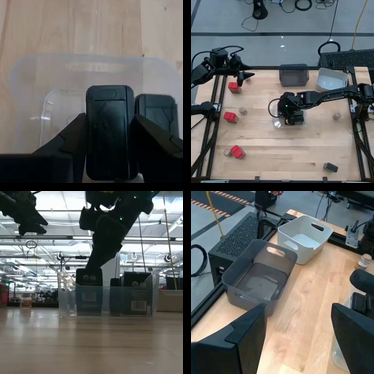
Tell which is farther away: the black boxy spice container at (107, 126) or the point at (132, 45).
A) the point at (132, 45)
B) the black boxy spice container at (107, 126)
A

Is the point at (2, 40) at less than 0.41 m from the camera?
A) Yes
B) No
A

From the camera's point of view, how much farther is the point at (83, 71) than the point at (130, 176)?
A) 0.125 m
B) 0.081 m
A

